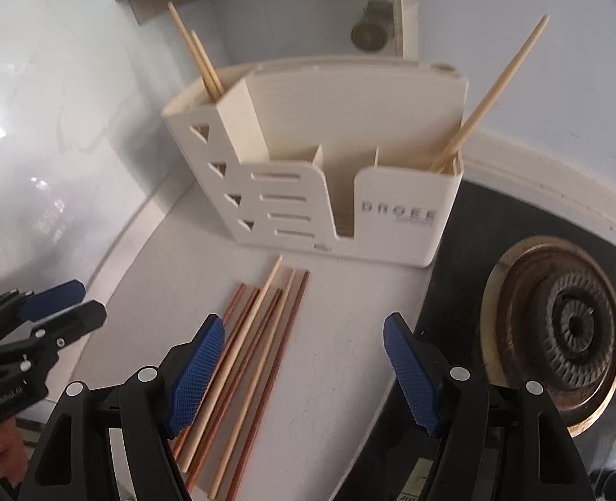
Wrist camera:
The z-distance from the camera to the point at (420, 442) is 16 cm.
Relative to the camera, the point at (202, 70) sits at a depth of 19 cm.
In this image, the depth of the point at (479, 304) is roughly 21 cm.
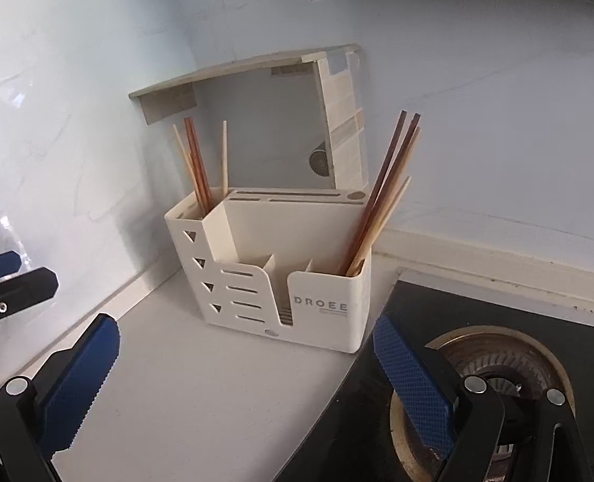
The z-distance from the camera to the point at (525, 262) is 35 cm.
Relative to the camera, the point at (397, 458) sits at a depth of 24 cm.
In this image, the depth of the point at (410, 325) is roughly 38 cm.
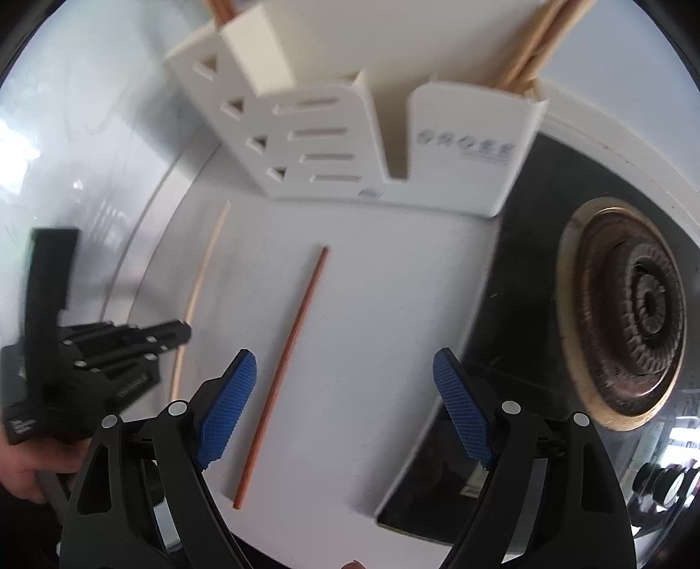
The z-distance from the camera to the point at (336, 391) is 18 cm.
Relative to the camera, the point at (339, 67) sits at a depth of 13 cm.
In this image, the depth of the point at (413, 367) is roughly 18 cm.
